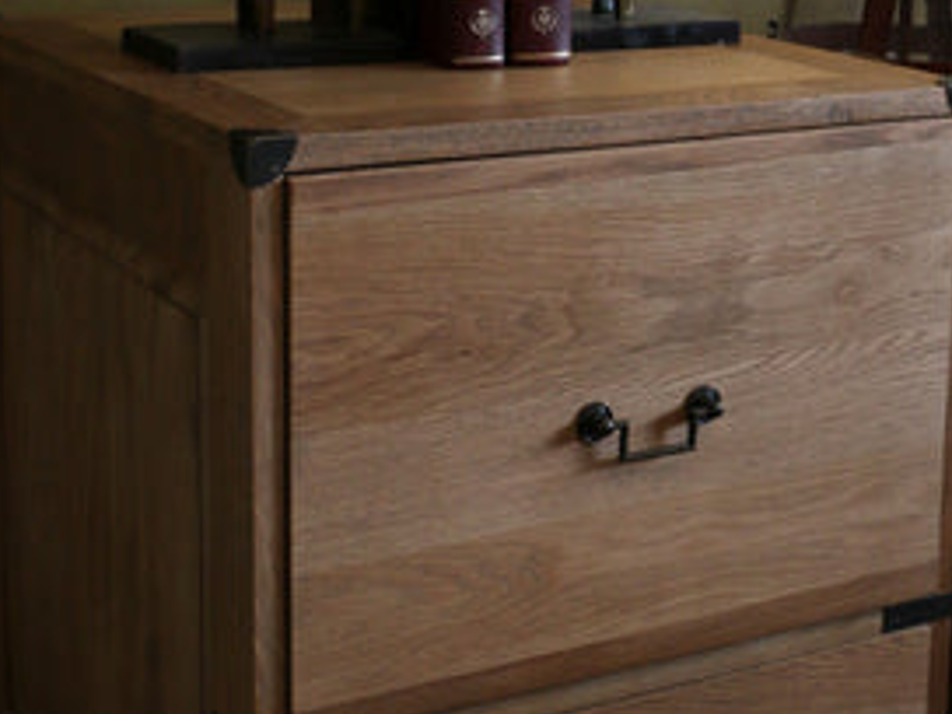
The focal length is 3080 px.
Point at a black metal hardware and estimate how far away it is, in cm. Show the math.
Position in the image: (621, 428)
Edges: (579, 435), (722, 411)
Size in pixels = √((722 - 579)² + (435 - 411)²) = 145 px
Real size ≈ 8.8 cm
Distance = focal length × real size / size in pixels = 3080 × 8.8 / 145 = 186.9 cm
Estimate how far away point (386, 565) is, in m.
1.814
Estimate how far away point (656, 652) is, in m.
1.922
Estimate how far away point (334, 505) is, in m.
1.793
